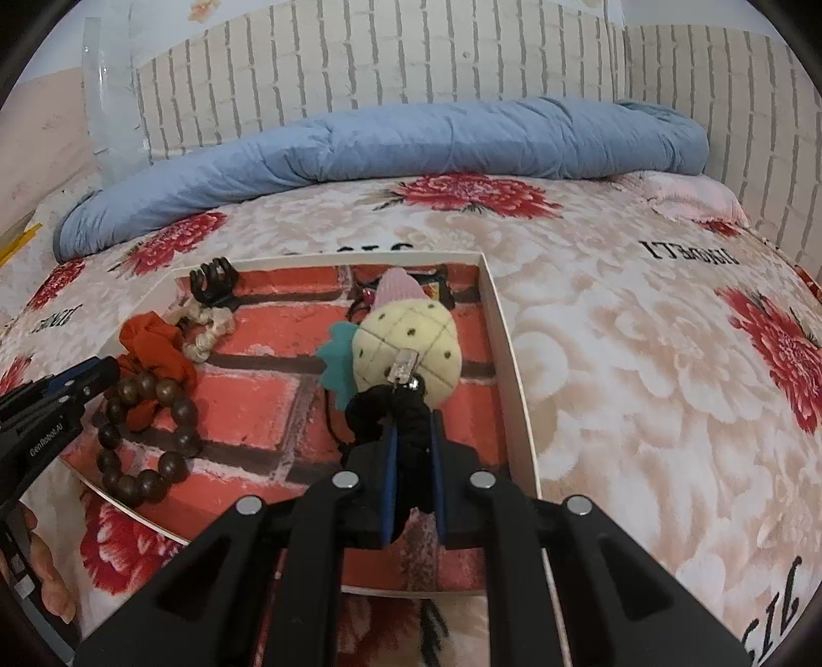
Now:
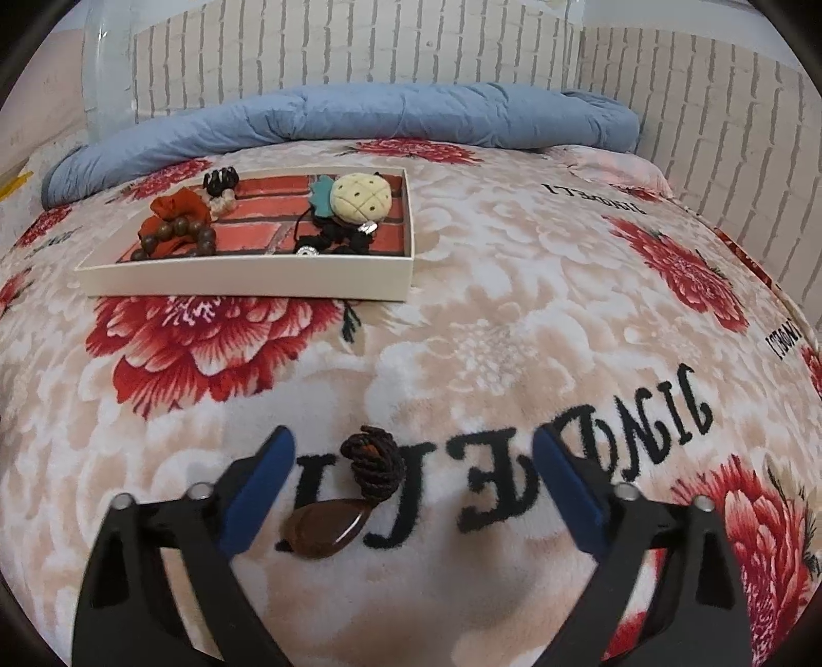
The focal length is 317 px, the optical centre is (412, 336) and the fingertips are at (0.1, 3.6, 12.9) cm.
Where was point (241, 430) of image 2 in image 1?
out of view
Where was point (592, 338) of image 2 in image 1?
[729, 570]
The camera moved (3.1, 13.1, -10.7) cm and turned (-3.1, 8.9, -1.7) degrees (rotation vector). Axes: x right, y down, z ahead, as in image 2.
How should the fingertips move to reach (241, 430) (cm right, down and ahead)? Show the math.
Match in image 1: out of view, so can't triangulate
Depth ~ 13.7 cm
Right of the camera ~ -8.5 cm
Down from the camera ~ 4.7 cm
Offset = (right, down, depth) - fingertips = (-8.5, 4.7, 13.7) - (0.1, 3.6, 12.9) = (-8.6, 1.1, 0.8) cm
Between the fingers? no
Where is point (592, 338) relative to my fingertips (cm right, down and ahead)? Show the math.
Match in image 1: (729, 570)
Lens distortion: too large to triangulate
Depth ~ 20.0 cm
Right of the camera ~ 12.8 cm
Down from the camera ~ 0.1 cm
Offset = (right, down, depth) - fingertips = (12.8, 0.1, 20.0) - (0.1, 3.6, 12.9) = (12.7, -3.5, 7.1) cm
Between the fingers? no
